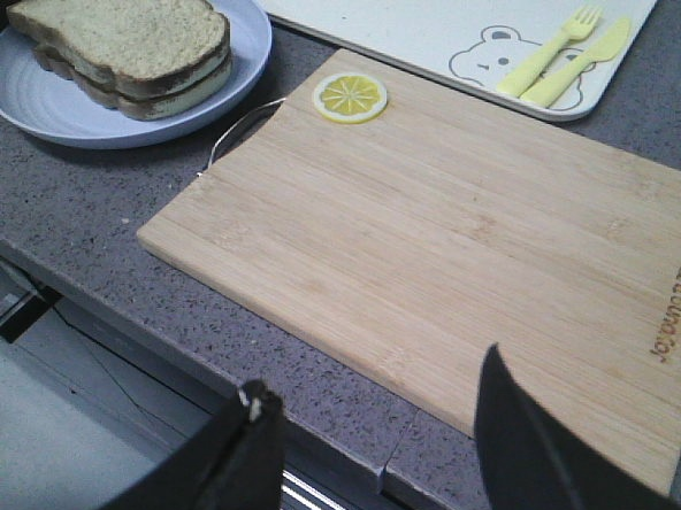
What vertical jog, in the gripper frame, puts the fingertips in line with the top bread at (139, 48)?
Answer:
up by 2.8 inches
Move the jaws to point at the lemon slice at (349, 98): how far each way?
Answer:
left by 0.7 inches; up by 1.4 inches
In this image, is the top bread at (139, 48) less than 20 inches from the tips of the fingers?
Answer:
yes
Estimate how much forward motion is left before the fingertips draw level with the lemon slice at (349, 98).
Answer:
13.8 inches
